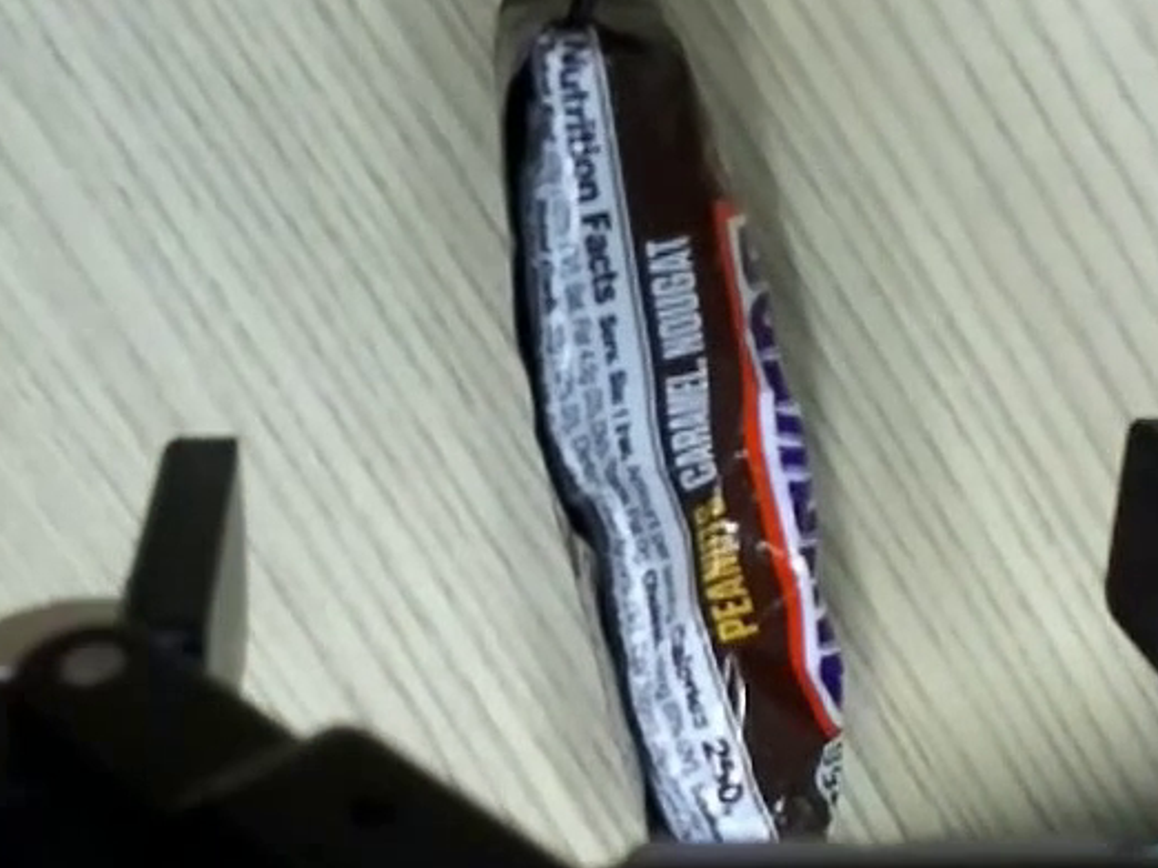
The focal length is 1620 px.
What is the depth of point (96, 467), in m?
0.238
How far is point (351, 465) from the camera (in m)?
0.233
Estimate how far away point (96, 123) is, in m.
0.221
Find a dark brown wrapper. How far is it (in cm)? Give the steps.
Position in the image: (662, 416)
Edge pixels: (530, 403), (774, 336)
Span in pixels = √((774 − 530)² + (403 − 336)²) = 253 px
Real span ≈ 3.2 cm
Distance from the camera = focal length × real span / span in pixels = 1620 × 3.2 / 253 = 20.5 cm
